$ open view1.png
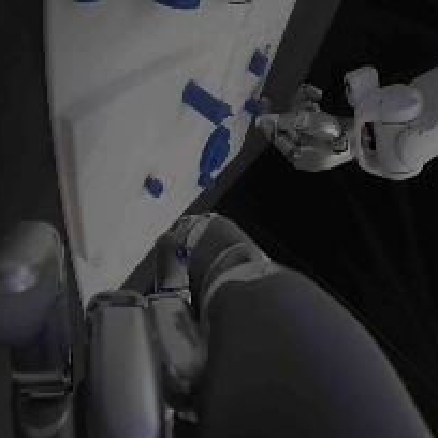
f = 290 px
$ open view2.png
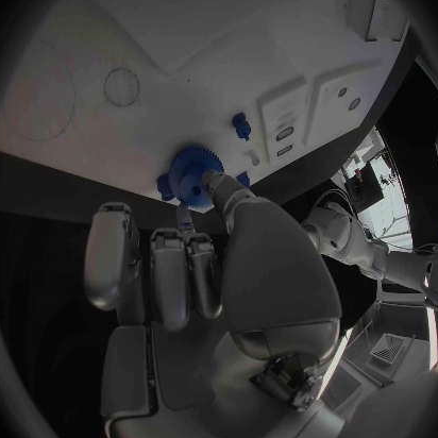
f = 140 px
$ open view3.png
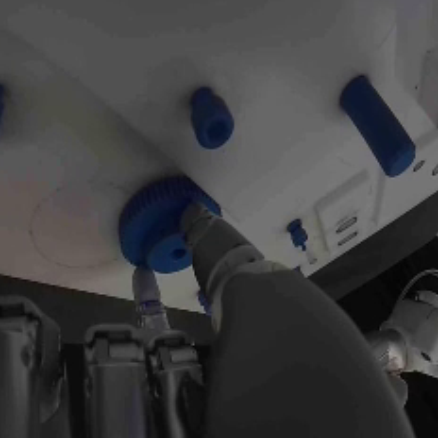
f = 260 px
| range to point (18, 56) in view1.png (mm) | 120 |
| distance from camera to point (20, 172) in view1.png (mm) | 151 |
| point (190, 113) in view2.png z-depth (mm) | 103 |
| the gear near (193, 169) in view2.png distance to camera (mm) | 133 |
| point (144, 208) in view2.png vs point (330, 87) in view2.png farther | point (144, 208) in view2.png |
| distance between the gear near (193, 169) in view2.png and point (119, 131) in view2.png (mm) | 70 |
